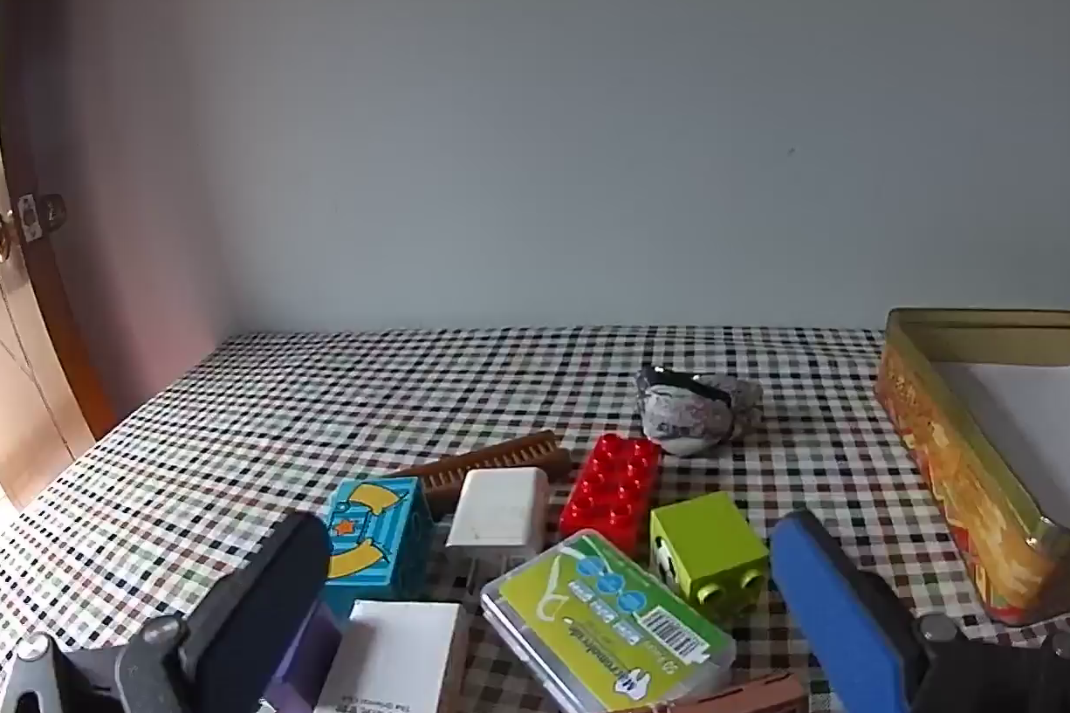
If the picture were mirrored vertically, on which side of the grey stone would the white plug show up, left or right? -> left
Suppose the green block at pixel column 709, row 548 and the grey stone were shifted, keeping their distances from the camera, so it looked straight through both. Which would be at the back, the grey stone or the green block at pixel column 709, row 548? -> the grey stone
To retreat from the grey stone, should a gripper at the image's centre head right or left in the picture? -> left
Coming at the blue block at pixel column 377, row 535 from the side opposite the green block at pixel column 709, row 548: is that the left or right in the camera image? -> left
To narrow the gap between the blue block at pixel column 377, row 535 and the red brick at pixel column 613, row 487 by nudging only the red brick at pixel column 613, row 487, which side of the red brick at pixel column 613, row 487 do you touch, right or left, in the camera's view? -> right
